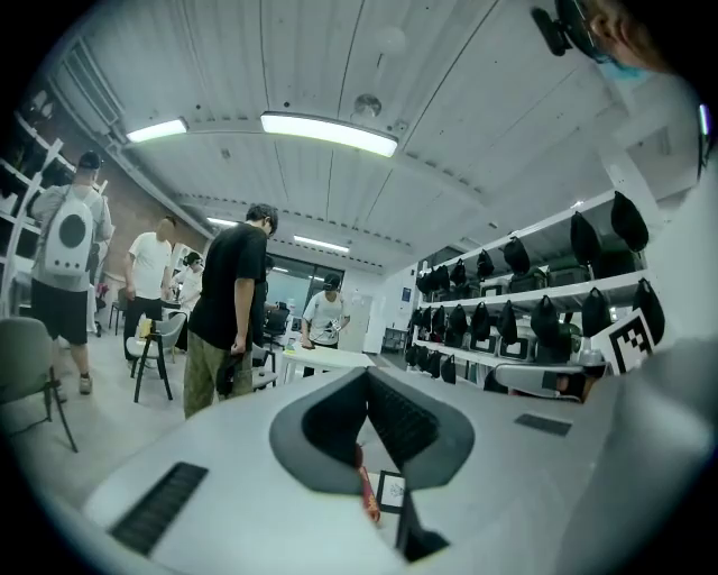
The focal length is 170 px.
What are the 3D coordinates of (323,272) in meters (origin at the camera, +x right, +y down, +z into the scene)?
(-1.172, -0.386, 4.909)

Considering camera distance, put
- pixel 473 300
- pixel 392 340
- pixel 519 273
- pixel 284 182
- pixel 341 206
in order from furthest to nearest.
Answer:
pixel 392 340 → pixel 341 206 → pixel 284 182 → pixel 473 300 → pixel 519 273

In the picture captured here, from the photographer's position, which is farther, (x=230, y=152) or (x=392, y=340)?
(x=392, y=340)

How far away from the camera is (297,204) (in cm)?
281.3

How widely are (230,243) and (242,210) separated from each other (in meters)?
3.03

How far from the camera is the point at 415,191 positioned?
6.769ft

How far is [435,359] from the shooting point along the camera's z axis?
1377 mm

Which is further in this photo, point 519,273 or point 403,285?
point 403,285

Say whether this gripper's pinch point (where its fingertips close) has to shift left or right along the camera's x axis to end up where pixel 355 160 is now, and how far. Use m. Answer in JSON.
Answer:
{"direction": "left", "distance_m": 0.108}

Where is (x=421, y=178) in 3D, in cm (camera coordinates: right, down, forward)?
(62.8, -117.0, 161.6)

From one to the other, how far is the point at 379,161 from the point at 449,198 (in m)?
1.11

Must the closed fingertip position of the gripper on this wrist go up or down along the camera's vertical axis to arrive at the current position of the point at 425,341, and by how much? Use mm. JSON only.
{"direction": "down", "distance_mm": 547}

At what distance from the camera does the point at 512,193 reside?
1.45 metres

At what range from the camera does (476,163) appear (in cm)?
139.5

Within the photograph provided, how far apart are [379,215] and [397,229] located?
52.2 cm

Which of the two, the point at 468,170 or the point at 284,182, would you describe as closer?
the point at 468,170

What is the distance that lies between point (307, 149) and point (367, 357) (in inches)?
97.96

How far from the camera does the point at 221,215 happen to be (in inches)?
119.91

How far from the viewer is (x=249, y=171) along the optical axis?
6.587ft

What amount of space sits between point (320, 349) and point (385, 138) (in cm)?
201.4

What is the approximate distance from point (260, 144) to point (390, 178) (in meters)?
1.71

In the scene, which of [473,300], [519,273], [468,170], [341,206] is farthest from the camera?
[341,206]

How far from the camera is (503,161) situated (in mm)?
1233

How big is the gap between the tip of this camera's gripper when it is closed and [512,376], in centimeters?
17.3

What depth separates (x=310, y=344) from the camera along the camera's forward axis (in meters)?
1.64

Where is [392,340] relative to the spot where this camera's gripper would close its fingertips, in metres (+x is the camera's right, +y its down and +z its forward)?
(0.845, 1.601, 4.769)

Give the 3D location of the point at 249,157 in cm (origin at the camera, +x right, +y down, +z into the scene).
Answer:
(-157.2, -176.6, 175.3)
